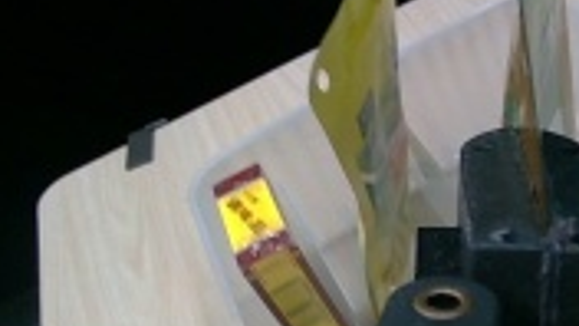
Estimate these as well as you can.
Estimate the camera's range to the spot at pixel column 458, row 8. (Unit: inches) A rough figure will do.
about 23 inches

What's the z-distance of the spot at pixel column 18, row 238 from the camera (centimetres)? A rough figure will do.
about 124 centimetres

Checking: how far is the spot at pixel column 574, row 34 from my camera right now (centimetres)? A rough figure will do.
about 39 centimetres

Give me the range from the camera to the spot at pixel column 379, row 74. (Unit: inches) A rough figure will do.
about 11 inches

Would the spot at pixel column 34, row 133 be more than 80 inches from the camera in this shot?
no

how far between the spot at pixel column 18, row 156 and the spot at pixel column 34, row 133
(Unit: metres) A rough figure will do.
about 0.05 metres

